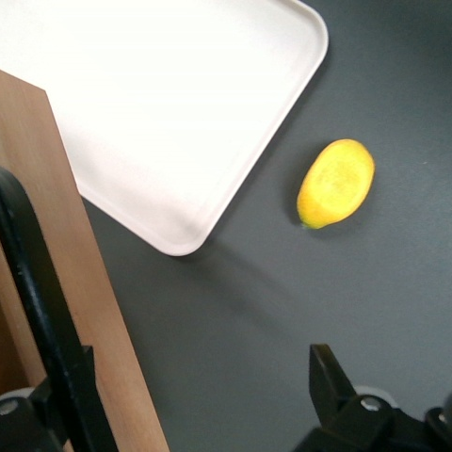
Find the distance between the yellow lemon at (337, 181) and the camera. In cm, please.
31.1 cm
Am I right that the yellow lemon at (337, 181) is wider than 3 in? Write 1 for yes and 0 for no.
0
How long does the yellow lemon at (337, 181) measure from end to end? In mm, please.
83 mm
